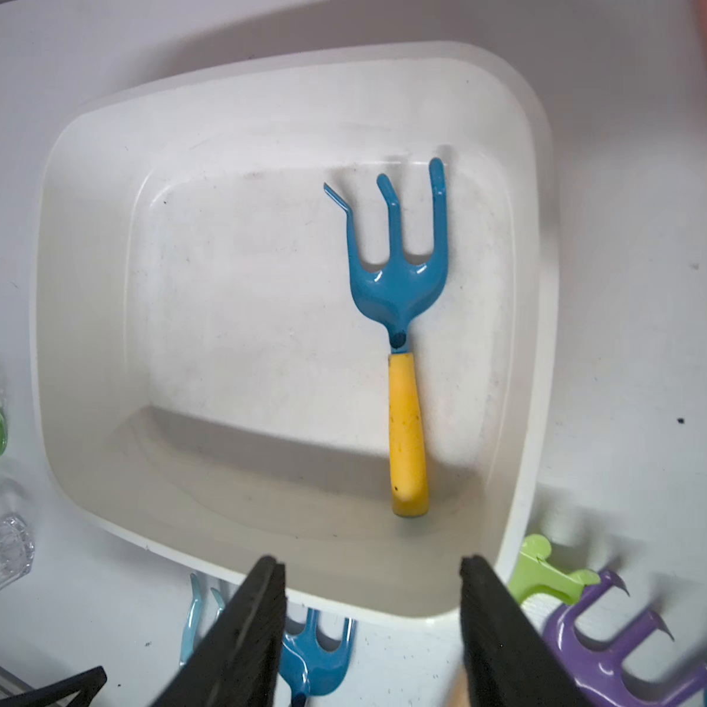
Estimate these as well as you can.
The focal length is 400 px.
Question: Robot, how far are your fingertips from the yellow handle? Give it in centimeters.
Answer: 16.8

